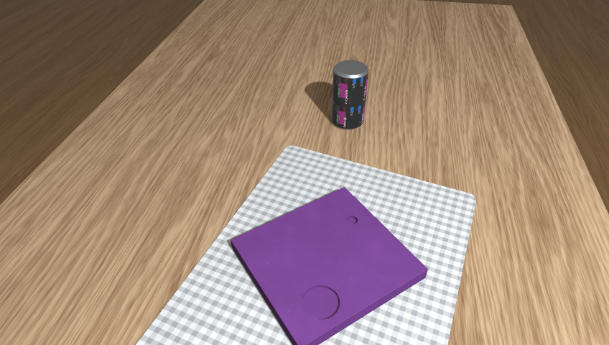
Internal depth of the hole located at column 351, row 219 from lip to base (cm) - 0.5 centimetres
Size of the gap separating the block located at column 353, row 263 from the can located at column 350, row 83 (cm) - 18.6 centimetres
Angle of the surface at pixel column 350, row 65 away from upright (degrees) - 90°
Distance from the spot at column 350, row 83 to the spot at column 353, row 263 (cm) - 34.7 centimetres
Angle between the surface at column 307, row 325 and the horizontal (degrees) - 0°
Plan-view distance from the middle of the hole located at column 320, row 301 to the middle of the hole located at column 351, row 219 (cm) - 14.7 centimetres
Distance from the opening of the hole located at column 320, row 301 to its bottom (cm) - 0.4 centimetres
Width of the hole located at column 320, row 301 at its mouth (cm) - 4.8 centimetres
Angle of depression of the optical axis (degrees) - 42°
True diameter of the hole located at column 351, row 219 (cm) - 1.7 centimetres
